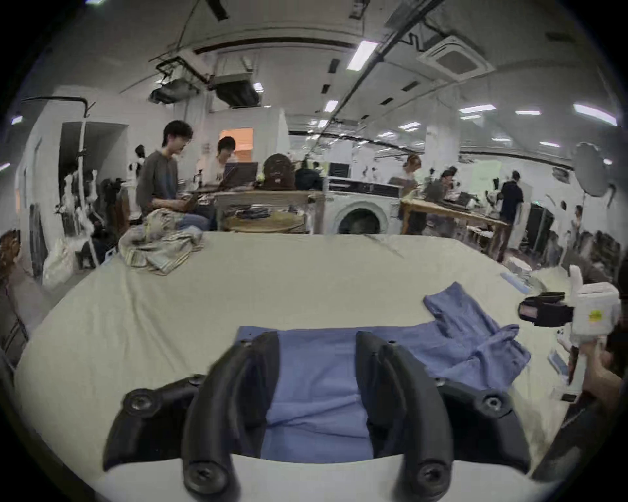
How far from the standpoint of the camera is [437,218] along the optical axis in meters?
2.130

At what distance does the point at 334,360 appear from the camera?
0.892ft

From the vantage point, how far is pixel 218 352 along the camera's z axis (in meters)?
0.267

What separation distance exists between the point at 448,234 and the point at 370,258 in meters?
2.029

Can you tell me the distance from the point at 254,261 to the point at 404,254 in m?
0.603

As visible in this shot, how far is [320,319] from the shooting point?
1.243 ft

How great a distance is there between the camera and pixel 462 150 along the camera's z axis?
14.833 feet

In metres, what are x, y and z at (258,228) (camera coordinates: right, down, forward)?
(-0.444, -0.187, 1.439)

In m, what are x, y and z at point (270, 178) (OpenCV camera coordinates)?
(-0.300, -0.505, 1.201)

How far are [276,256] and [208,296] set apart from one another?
0.301 meters

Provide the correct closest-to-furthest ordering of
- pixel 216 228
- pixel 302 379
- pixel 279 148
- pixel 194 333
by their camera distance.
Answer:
pixel 302 379, pixel 194 333, pixel 216 228, pixel 279 148

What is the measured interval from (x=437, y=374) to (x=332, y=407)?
0.192m

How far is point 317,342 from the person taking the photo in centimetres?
30.7

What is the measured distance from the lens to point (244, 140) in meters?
4.934

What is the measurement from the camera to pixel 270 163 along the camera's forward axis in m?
1.190

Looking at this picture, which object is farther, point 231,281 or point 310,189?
point 310,189

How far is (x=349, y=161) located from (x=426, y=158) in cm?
313.3

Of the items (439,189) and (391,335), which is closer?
(391,335)

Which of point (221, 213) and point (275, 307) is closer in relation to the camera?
point (275, 307)

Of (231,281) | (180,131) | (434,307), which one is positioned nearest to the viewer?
(434,307)

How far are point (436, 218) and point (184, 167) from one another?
629.6 centimetres

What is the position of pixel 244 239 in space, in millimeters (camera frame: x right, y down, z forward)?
(-309, -53, 790)

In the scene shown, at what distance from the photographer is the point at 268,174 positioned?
1.192 meters
